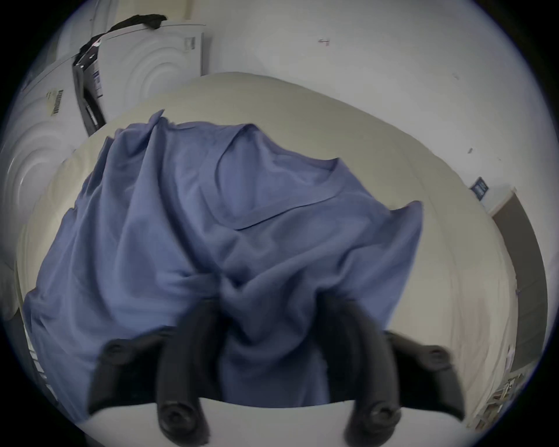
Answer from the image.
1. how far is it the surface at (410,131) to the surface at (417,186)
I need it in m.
approx 0.368 metres
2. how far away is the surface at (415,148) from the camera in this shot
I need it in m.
Somewhere near 0.588 metres.
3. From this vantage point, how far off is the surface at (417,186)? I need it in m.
0.432 metres, roughly.
